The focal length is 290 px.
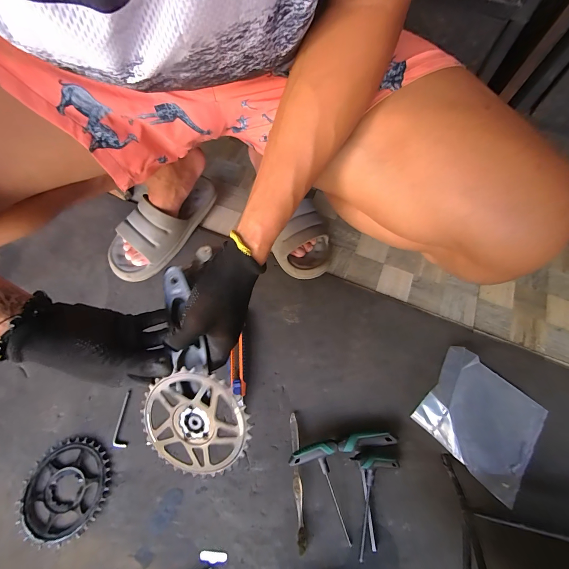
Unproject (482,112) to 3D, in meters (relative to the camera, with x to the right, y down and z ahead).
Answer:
(0.168, -0.146, 0.244)

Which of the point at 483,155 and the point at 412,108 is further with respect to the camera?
the point at 412,108

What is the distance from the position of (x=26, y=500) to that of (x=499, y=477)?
726 millimetres

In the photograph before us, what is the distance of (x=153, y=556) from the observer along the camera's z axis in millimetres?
413

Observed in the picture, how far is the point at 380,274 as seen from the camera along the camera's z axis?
2.031ft

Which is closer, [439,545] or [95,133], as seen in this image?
[95,133]

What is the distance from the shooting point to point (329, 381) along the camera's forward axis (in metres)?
0.51

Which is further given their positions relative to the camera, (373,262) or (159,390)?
(373,262)

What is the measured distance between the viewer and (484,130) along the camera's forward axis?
9.33 inches

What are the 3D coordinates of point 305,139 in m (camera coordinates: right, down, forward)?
(0.019, -0.132, 0.262)

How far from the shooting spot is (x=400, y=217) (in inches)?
11.50

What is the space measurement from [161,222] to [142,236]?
0.157ft

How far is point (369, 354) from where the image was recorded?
0.54 m

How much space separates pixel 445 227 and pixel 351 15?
0.623 feet

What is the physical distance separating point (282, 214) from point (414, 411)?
424 mm

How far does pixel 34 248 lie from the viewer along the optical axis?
1.985 ft

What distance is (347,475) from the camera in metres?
0.46

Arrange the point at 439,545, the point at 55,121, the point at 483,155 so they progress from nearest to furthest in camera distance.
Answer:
the point at 483,155, the point at 55,121, the point at 439,545

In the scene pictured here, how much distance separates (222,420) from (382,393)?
0.992 feet

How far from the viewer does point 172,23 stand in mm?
184

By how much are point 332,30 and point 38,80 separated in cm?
30.3

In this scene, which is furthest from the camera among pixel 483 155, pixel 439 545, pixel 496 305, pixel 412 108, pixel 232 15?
pixel 496 305

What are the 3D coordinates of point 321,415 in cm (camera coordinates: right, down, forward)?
(6.4, 22.3, 49.0)
